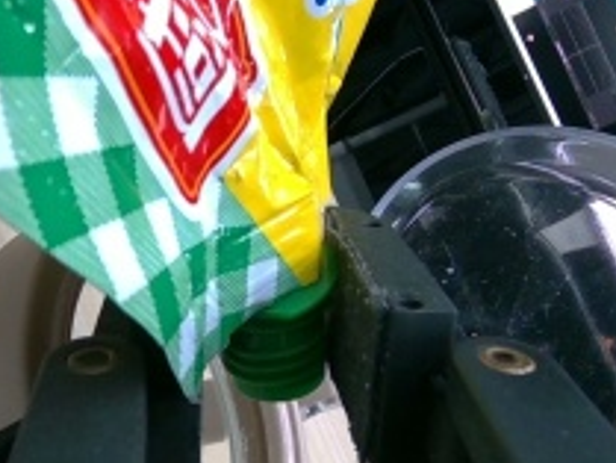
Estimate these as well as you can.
Tell me the distance between the camera and the point at (561, 204). (Unit: metres) -> Along the camera's viewing axis, the point at (561, 204) is 0.16 m out.
Checking: how far is the small green plastic screw cap at (278, 343) from my camera right now? (Unit: metres) -> The small green plastic screw cap at (278, 343) has a depth from the camera of 0.09 m.
Say how far the small green plastic screw cap at (278, 343) is from the point at (355, 184). (Unit: metres) -> The distance from the small green plastic screw cap at (278, 343) to the point at (355, 184) is 1.77 m.
Tell me: the point at (355, 184) or the point at (558, 131), which is nearer the camera? -> Between the point at (355, 184) and the point at (558, 131), the lens is nearest to the point at (558, 131).
What distance separates the point at (476, 81) from the camera? (Unit: metres) -> In this image, the depth of the point at (476, 81) is roughly 1.68 m.
I'd like the distance from the camera to the point at (520, 48). (Unit: metres) -> The point at (520, 48) appears at a camera distance of 1.79 m.
So how far away from us is the point at (558, 19) in this picture? (Unit: metres) -> The distance between the camera and the point at (558, 19) comes out to 1.76 m.
Could you check if the point at (608, 110) is closer to the camera than 2.9 m? -> Yes.
